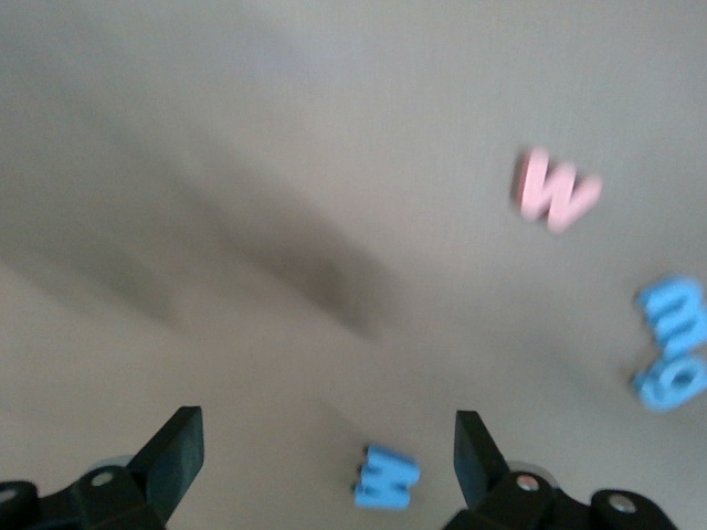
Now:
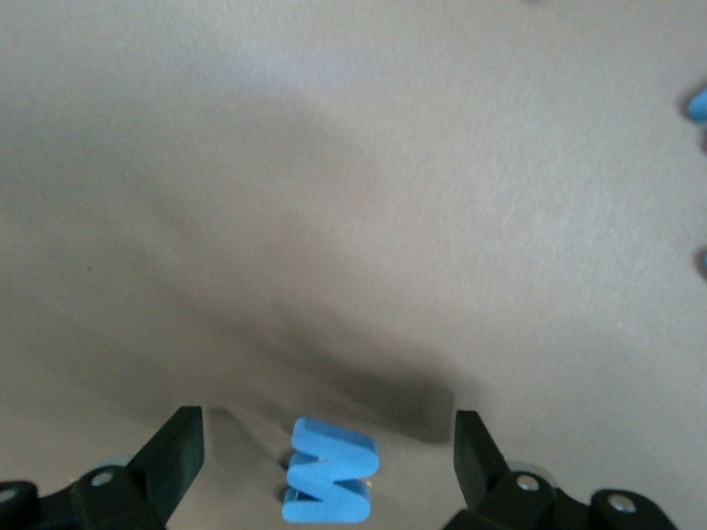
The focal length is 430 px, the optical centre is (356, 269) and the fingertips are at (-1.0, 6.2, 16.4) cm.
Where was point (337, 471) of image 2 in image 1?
[393, 480]
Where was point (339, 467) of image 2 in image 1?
[394, 477]
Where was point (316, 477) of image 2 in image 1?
[379, 482]
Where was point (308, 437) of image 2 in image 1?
[378, 460]
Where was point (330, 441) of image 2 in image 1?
[390, 461]
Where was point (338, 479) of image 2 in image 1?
[393, 484]
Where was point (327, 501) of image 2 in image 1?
[384, 496]
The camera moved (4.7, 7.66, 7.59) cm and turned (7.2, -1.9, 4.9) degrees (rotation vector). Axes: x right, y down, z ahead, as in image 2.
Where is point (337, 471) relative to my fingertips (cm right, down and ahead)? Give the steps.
Match in image 1: (393, 480)
Lens distortion: small
With the camera's turn undone = (393, 480) rotated by (-7.2, 1.9, -4.9) degrees = (432, 548)
Shift in x = 432 − 337 = 95 px
Pixels from centre = 432 − 356 = 76 px
Depth = (focal length × move right − pixels from centre × move ahead) ÷ shift = (430 × 4.7 − 76 × 7.59) ÷ 95 = (2021 − 576.84) ÷ 95 = 1444.16 ÷ 95 = 15.2 cm
Right of the camera = (x − centre x) × depth ÷ focal length = (337 − 356) × 15.2 ÷ 430 = -0.7 cm
Down from the camera = (y − centre y) × depth ÷ focal length = (471 − 269) × 15.2 ÷ 430 = 7.1 cm
From the fingertips = (right, down, depth) − fingertips = (-0.7, 7.1, 15.2) − (-1.0, 6.2, 16.4) = (0.3, 0.9, -1.2) cm
Between the fingers? yes
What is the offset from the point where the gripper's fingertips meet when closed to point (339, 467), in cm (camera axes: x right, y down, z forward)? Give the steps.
Match in image 1: (394, 477)
Lens distortion: small
With the camera's turn undone = (394, 477) rotated by (-7.2, 1.9, -4.9) degrees = (433, 544)
Shift in x = 433 − 339 = 94 px
Pixels from centre = 433 − 356 = 77 px
Depth = (focal length × move right − pixels from centre × move ahead) ÷ shift = (430 × 4.7 − 77 × 7.59) ÷ 94 = (2021 − 584.43) ÷ 94 = 1436.57 ÷ 94 = 15.3 cm
Right of the camera = (x − centre x) × depth ÷ focal length = (339 − 356) × 15.3 ÷ 430 = -0.6 cm
Down from the camera = (y − centre y) × depth ÷ focal length = (467 − 269) × 15.3 ÷ 430 = 7.0 cm
From the fingertips = (right, down, depth) − fingertips = (-0.6, 7.0, 15.3) − (-1.0, 6.2, 16.4) = (0.4, 0.8, -1.1) cm
Between the fingers? yes
